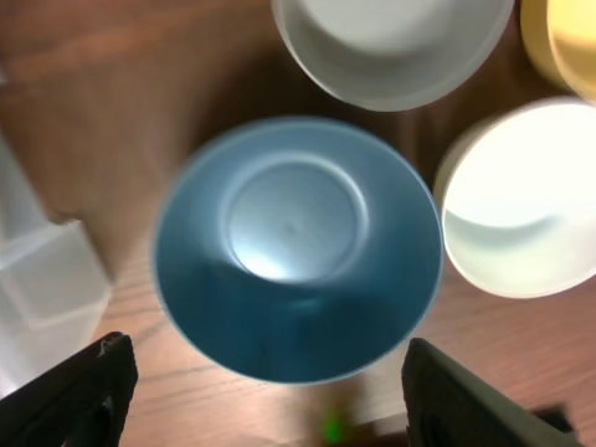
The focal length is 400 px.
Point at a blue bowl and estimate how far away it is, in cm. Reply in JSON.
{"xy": [298, 247], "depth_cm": 29.8}
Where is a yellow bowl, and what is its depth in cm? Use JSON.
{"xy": [594, 39], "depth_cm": 24.7}
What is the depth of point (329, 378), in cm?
26.1
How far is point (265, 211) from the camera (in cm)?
28.9
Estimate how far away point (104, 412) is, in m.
0.083
